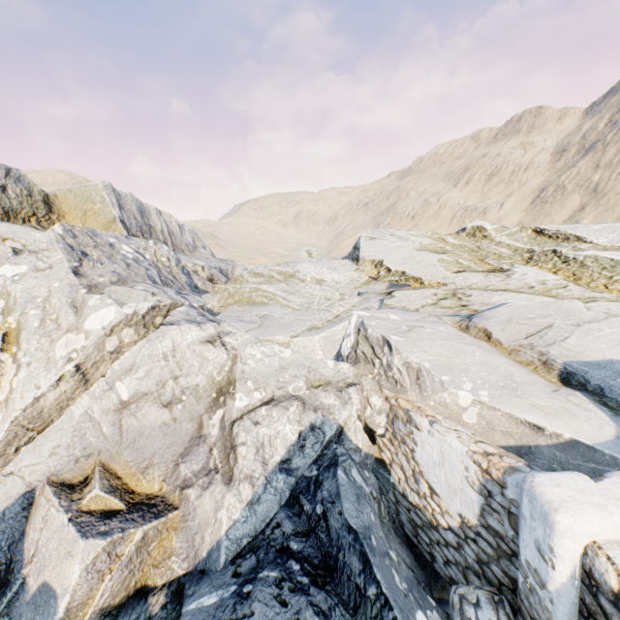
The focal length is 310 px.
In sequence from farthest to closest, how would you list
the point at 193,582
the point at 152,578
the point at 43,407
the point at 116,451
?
the point at 43,407 > the point at 116,451 > the point at 152,578 > the point at 193,582

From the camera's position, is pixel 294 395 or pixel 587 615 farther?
pixel 294 395

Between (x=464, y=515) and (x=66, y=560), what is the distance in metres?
6.03

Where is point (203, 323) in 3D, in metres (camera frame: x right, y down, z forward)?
(-2.53, 0.31, 7.39)

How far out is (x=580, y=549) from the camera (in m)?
3.01

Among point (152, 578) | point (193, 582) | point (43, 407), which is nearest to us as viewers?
point (193, 582)

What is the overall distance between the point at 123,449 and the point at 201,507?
2240mm

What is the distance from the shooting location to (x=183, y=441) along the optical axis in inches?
245

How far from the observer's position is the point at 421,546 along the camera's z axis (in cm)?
607

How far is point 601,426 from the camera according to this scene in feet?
16.8

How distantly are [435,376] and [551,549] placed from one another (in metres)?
2.91

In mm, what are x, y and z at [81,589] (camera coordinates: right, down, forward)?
(-3277, 4015, 4453)

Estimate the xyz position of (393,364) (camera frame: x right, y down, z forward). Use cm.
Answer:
(172, 112, 636)

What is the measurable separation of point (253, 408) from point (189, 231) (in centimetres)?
2566

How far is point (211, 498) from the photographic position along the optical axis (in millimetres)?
5152

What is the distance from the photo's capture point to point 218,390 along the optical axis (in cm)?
661

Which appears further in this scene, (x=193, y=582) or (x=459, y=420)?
(x=459, y=420)

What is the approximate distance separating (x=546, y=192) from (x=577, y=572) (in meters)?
64.5

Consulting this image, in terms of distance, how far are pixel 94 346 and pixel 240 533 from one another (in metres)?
5.27

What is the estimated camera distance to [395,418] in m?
6.20

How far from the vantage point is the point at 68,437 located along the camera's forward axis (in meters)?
6.27

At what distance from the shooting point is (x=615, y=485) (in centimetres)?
354

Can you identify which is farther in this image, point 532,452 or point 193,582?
point 532,452
